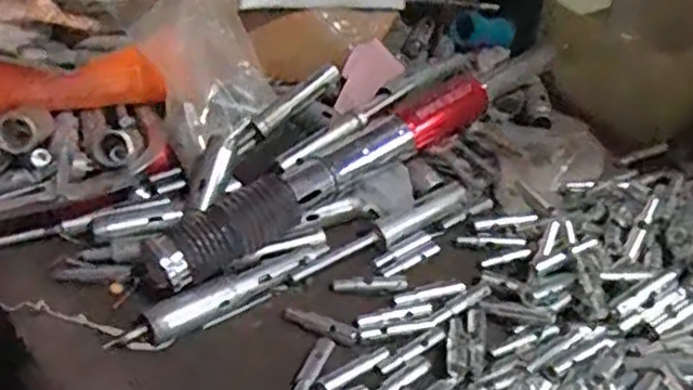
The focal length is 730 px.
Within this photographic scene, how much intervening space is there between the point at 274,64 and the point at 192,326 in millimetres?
254

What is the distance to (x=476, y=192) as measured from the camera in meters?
0.586

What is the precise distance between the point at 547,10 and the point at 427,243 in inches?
10.57

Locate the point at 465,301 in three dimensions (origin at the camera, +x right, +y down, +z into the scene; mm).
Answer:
(81, 73, 497)

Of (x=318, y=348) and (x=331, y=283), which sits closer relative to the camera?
(x=318, y=348)

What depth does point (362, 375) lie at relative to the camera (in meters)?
0.447

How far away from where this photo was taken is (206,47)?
0.550 meters

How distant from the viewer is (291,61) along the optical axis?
63.3 cm

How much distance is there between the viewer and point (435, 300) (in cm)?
49.8

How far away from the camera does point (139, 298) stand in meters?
0.485

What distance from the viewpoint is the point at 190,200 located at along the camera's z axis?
0.535 metres

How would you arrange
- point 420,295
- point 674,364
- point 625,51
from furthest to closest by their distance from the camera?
point 625,51
point 420,295
point 674,364

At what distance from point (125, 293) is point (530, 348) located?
271 millimetres

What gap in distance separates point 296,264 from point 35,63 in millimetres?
226

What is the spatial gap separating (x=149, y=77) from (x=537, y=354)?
13.56 inches

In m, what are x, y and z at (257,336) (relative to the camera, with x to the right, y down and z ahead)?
(-0.058, 0.092, 0.475)

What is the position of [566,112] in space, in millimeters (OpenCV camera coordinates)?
(206, -77, 680)

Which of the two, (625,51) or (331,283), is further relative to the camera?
(625,51)

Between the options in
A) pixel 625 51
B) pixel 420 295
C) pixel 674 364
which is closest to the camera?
pixel 674 364

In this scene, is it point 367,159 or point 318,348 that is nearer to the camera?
point 318,348

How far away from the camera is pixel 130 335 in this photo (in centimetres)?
45.0

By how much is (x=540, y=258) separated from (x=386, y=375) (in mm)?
148

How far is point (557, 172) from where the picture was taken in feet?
1.993
